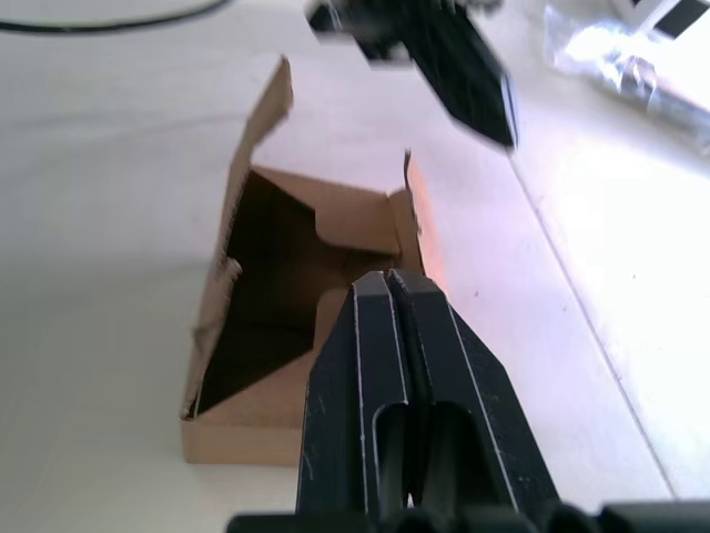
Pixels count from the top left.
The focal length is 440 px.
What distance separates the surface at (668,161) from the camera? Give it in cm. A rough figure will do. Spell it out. thirty-six centimetres
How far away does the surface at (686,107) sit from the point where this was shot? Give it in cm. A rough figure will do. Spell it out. forty centimetres
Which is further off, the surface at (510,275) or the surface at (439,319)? the surface at (510,275)
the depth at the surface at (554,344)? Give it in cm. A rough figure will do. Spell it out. twenty-three centimetres
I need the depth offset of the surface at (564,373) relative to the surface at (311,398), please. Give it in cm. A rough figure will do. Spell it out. sixteen centimetres
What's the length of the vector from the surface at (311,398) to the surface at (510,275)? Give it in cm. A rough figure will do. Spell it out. twenty-one centimetres
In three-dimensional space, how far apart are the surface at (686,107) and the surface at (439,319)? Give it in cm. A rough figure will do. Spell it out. forty-seven centimetres
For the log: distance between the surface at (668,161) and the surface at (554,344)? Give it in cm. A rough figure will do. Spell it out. twenty-five centimetres
